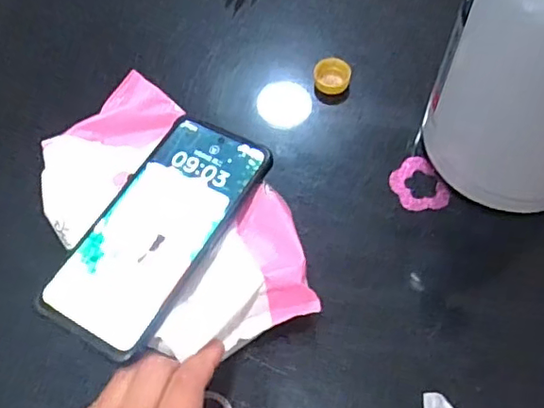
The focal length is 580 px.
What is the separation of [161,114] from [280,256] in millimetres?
146

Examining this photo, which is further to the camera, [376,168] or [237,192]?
[376,168]

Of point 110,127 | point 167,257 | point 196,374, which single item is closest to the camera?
point 196,374

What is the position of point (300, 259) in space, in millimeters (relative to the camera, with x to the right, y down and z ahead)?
(18, 35, 362)

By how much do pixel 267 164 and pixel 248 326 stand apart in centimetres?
10.7

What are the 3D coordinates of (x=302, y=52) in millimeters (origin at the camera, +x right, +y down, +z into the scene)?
(27, -135, 517)

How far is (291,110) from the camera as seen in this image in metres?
0.483

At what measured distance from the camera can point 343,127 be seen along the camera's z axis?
0.474m

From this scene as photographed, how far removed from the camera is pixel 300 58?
0.514 meters

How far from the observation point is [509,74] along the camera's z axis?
354 mm

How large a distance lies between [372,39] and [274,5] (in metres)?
0.099

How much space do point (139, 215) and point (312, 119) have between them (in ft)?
0.575

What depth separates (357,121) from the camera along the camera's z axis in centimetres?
47.9

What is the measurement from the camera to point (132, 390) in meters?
0.315

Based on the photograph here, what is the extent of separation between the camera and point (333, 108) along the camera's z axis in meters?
0.487

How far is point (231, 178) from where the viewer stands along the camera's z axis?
0.383 meters

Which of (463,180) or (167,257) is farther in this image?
(463,180)

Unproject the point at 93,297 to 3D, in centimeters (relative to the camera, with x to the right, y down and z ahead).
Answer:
(-10.7, 5.6, 34.8)

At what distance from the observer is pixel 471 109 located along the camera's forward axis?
1.275 ft

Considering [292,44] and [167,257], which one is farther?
[292,44]

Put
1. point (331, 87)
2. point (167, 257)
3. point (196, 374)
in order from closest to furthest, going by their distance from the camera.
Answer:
point (196, 374) < point (167, 257) < point (331, 87)

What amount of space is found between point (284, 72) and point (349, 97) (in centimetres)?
6.2

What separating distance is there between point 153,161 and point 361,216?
0.158 metres
